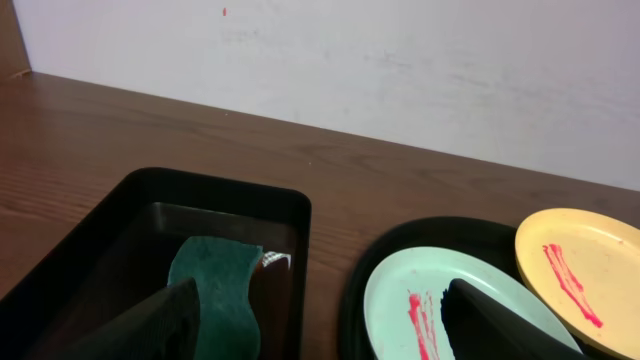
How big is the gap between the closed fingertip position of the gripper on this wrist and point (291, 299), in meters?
0.205

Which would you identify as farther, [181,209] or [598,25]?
[598,25]

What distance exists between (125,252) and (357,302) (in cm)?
21.5

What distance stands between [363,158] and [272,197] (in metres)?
0.230

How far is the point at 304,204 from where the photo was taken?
342 millimetres

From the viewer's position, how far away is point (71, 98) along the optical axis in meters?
0.532

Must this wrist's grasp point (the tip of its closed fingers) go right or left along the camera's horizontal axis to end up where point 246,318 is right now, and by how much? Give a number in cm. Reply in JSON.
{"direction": "left", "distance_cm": 5.3}

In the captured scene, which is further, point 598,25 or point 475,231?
point 598,25

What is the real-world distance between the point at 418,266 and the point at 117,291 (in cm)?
27.2

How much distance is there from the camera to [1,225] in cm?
29.6

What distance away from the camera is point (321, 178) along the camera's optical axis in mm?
464

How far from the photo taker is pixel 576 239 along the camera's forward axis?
1.265ft

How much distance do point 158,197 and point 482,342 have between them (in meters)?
0.348

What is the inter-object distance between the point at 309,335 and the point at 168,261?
0.473 feet

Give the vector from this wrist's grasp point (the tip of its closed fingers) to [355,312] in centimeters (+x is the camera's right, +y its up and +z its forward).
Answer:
(2.9, -7.8, 18.1)

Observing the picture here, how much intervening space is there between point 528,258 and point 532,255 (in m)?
0.013

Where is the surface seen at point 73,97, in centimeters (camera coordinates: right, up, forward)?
(-41.4, 13.9, 53.3)

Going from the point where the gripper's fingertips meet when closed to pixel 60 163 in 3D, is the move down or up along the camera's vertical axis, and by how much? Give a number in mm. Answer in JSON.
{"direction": "up", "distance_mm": 55}

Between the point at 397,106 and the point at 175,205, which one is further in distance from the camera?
the point at 397,106

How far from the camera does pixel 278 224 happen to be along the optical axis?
0.364 meters

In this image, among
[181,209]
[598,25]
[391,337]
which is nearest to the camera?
[391,337]

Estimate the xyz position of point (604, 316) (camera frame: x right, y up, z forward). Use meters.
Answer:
(0.278, -0.133, 0.317)

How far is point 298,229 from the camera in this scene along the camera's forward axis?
1.172ft

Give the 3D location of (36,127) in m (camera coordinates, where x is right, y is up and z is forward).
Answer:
(-0.392, 0.073, 0.440)

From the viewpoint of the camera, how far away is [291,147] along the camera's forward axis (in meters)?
0.523

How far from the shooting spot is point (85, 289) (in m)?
0.257

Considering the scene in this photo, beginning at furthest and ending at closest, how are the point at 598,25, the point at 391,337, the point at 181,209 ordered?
the point at 598,25 > the point at 181,209 > the point at 391,337
